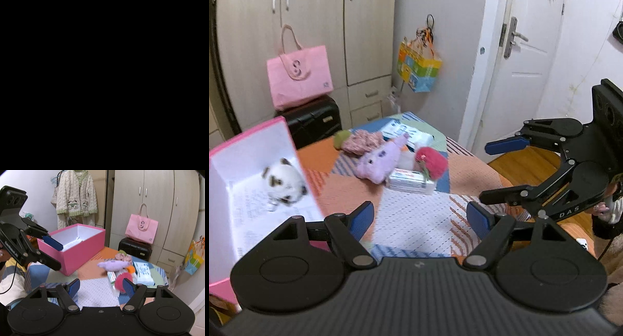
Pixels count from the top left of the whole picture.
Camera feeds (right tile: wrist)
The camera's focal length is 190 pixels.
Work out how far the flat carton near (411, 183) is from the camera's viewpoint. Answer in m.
The flat carton near (411, 183) sits about 0.329 metres away.
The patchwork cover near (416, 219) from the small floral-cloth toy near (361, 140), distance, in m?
~0.192 metres
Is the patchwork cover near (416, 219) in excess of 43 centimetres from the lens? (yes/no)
no
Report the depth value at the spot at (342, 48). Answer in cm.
It's roughly 91.3 centimetres from the lens.
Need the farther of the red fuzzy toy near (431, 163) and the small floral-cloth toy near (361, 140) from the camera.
The farther one is the small floral-cloth toy.
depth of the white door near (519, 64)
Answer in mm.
About 894 millimetres.
